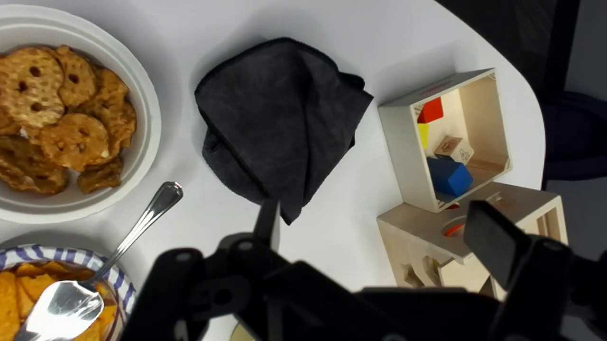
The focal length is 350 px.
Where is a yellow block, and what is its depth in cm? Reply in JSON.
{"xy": [422, 127], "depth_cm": 41.3}
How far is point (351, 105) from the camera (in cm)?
36.0
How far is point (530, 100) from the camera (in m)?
0.523
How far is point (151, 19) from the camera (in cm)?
31.8
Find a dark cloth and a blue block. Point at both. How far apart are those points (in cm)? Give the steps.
Dark cloth: pixel (283, 105), depth ≈ 34.7 cm
Blue block: pixel (449, 174), depth ≈ 40.6 cm
Gap in the image plane ≈ 20.2 cm
Depth gap = 40.6 - 34.7 = 5.9 cm
Distance = sqrt(gap in the image plane^2 + depth gap^2) = sqrt(20.2^2 + 5.9^2) = 21.0 cm
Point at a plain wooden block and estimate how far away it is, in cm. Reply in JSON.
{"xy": [454, 150], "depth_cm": 43.9}
